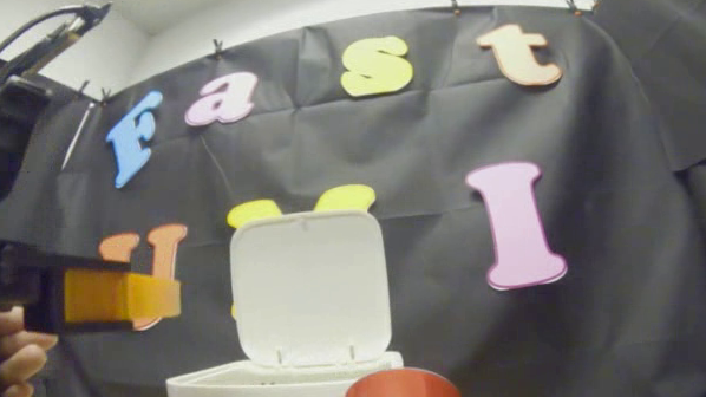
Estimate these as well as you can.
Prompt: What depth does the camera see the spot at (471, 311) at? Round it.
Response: around 69 cm

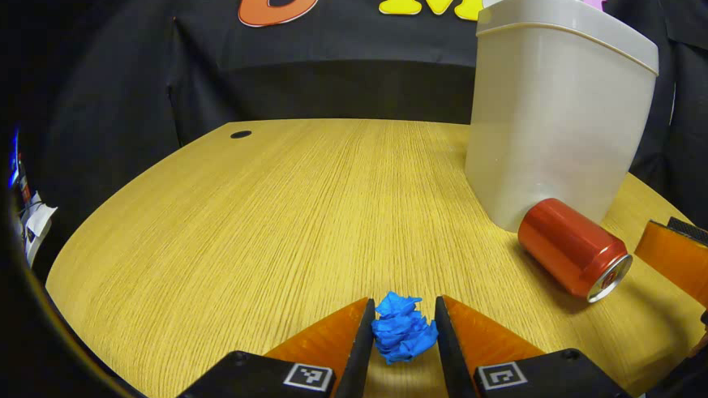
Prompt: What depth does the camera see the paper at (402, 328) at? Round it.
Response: around 12 cm

